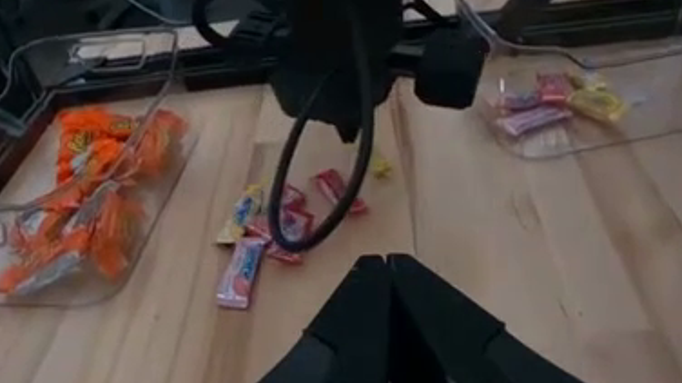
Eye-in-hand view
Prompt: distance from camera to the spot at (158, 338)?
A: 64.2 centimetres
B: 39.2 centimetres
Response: B

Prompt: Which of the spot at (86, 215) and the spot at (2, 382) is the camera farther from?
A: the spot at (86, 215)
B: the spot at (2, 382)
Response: A

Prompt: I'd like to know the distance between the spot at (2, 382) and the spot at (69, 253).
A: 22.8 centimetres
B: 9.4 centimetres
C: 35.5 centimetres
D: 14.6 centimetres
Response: B

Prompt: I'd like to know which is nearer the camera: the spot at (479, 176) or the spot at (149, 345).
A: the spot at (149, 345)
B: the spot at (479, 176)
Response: A

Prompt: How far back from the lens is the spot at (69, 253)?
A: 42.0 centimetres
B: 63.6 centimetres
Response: A

